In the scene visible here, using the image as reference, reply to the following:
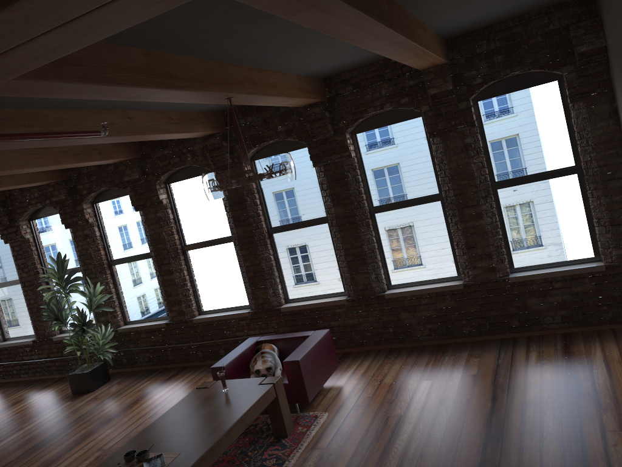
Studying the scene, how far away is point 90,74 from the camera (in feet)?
10.0

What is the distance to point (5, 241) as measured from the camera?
9113mm

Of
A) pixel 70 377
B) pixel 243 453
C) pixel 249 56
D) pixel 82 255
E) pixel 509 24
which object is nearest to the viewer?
pixel 249 56

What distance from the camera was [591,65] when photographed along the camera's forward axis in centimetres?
526

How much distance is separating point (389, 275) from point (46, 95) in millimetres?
4667

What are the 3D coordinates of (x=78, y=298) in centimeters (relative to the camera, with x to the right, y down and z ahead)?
(-385, 148, 889)

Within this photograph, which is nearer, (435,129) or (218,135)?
(435,129)

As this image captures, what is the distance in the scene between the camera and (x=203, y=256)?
7770 mm

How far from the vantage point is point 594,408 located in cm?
427

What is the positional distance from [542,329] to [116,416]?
203 inches

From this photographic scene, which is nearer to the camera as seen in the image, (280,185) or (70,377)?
(280,185)

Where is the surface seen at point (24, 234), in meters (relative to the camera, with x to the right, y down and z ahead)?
(-4.75, 0.43, 8.92)

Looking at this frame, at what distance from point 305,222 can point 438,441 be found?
3.37 meters

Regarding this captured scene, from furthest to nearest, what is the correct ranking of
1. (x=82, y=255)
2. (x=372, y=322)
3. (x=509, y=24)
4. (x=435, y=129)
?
(x=82, y=255) > (x=372, y=322) > (x=435, y=129) > (x=509, y=24)

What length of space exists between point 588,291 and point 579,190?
3.52 feet

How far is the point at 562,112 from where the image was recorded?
5703mm

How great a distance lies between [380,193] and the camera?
21.7 feet

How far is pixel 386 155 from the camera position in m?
6.52

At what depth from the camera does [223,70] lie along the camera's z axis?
4.39m

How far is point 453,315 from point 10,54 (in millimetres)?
5392

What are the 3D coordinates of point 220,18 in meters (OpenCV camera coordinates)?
(-0.56, -1.16, 3.29)

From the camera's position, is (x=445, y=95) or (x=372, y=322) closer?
(x=445, y=95)

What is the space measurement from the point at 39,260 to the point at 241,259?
13.1ft
